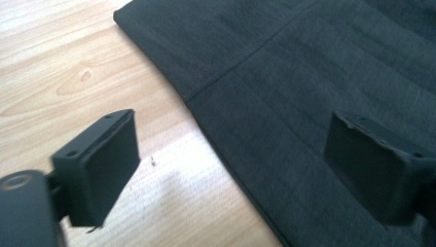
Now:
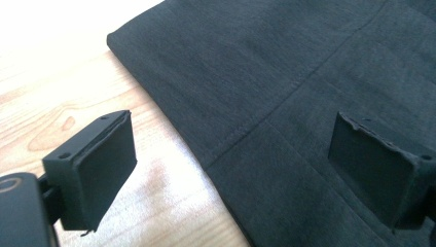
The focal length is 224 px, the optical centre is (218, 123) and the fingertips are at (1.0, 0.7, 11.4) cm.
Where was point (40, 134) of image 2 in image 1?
[65, 83]
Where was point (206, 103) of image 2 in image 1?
[188, 60]
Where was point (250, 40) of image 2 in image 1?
[223, 16]
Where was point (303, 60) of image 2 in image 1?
[263, 30]
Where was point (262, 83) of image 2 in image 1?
[231, 47]
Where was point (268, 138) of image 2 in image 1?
[232, 82]
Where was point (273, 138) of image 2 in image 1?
[235, 83]
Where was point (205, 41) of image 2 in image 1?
[189, 17]
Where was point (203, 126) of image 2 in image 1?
[185, 74]
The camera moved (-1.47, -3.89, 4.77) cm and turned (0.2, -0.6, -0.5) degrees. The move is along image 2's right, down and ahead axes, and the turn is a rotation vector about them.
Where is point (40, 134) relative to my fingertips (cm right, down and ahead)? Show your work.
Match in image 1: (65, 83)
Lens distortion: small
Without the rotation = (65, 83) rotated by (-0.2, 0.6, 0.5) degrees = (69, 83)
Disparity in y = 83 − 134 = -51 px
Pixels from centre = 83 − 123 = -40 px
Depth = (focal length × move down − pixels from centre × move ahead) / disparity = (224 × (-3.89) − (-40) × 4.77) / (-51) = (-871.36 − (-190.8)) / (-51) = -680.56 / (-51) = 13.3 cm
Right of the camera = (x − centre x) × depth / focal length = (40 − 218) × 13.3 / 224 = -10.6 cm
Down from the camera = (y − centre y) × depth / focal length = (134 − 123) × 13.3 / 224 = 0.7 cm
Offset = (right, down, depth) − fingertips = (-10.6, 0.7, 13.3) − (1.0, 0.7, 11.4) = (-11.6, 0.0, 1.9) cm
If I closed now, would that point be between the fingertips? no
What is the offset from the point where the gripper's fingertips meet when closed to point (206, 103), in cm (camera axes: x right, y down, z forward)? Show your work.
Match in image 1: (188, 60)
Lens distortion: small
Without the rotation = (188, 60) rotated by (-0.2, 0.6, 0.5) degrees = (191, 61)
Disparity in y = 61 − 103 = -42 px
Pixels from centre = 61 − 123 = -62 px
Depth = (focal length × move down − pixels from centre × move ahead) / disparity = (224 × (-3.89) − (-62) × 4.77) / (-42) = (-871.36 − (-295.74)) / (-42) = -575.62 / (-42) = 13.7 cm
Right of the camera = (x − centre x) × depth / focal length = (206 − 218) × 13.7 / 224 = -0.7 cm
Down from the camera = (y − centre y) × depth / focal length = (103 − 123) × 13.7 / 224 = -1.2 cm
Offset = (right, down, depth) − fingertips = (-0.7, -1.2, 13.7) − (1.0, 0.7, 11.4) = (-1.7, -1.9, 2.3) cm
If I closed now, would that point be between the fingertips? no
